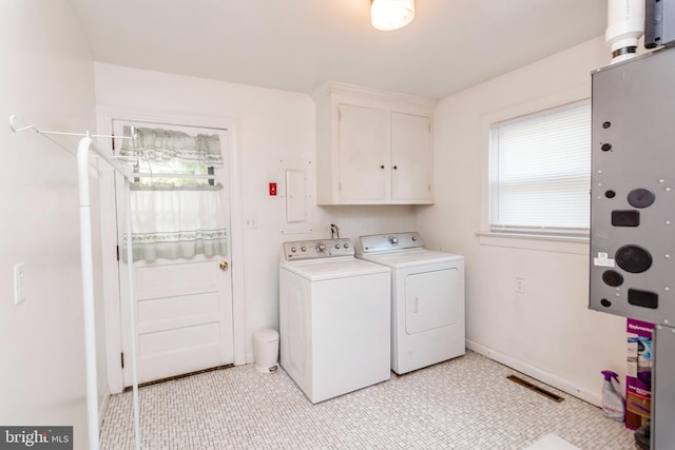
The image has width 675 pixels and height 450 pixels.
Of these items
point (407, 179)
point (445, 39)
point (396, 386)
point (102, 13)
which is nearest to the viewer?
point (102, 13)

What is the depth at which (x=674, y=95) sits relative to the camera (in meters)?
1.25

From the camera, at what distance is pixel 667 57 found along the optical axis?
126cm

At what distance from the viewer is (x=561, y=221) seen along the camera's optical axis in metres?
2.42

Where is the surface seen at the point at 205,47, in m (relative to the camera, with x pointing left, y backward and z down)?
(0.89, -2.22, -1.19)

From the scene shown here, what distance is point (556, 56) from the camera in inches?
93.2

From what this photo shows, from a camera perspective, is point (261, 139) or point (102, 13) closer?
point (102, 13)

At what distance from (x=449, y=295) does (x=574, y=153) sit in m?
1.43

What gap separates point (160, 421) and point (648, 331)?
3.01 m

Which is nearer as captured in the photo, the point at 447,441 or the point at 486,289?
the point at 447,441

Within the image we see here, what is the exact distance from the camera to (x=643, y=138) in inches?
52.5

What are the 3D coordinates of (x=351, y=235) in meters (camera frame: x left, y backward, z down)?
(-0.15, -3.40, 0.11)

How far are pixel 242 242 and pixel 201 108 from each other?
3.83 ft

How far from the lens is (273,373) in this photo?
278 cm

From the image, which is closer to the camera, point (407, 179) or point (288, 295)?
point (288, 295)

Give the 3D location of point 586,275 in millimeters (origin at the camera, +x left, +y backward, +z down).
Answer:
(-1695, -2248, 344)

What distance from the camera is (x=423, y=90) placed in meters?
3.08

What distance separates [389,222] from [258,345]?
71.2 inches

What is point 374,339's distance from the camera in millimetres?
2555

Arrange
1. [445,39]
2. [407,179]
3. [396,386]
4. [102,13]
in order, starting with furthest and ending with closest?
[407,179], [396,386], [445,39], [102,13]

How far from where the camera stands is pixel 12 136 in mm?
1065

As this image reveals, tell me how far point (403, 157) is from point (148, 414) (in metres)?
2.92

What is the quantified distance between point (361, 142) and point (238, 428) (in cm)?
239
